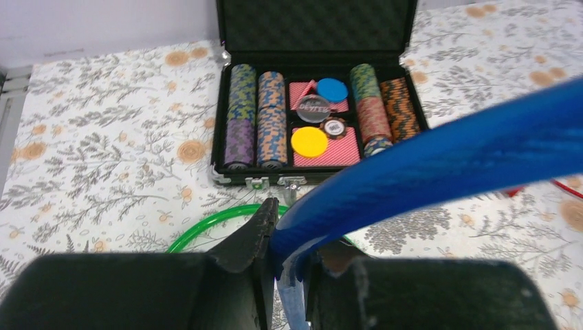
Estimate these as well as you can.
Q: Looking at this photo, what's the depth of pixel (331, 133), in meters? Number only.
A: 0.417
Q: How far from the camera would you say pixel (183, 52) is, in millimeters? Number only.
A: 530
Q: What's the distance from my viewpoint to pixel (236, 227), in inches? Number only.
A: 14.6
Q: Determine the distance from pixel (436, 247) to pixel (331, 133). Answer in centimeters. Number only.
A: 19.9
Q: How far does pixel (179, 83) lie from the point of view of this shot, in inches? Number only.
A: 19.3
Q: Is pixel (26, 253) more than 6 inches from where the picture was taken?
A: Yes
